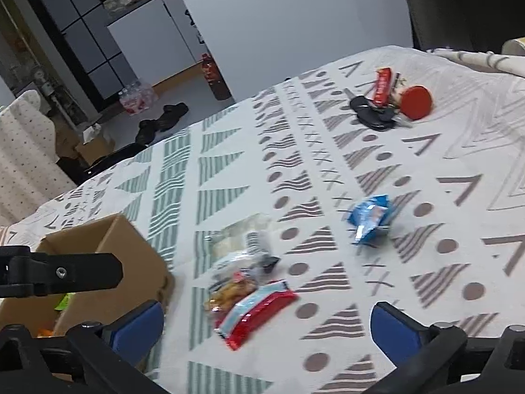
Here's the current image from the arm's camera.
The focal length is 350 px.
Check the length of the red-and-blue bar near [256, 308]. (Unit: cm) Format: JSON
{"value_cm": 7.1}
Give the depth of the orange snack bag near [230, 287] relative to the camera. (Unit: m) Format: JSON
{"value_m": 0.296}
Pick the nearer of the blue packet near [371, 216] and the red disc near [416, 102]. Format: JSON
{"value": "blue packet"}
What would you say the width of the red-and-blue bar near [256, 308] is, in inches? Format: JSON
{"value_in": 1.0}
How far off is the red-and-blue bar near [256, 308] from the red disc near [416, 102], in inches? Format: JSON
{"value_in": 11.9}
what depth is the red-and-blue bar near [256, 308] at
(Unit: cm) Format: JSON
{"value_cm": 27.8}
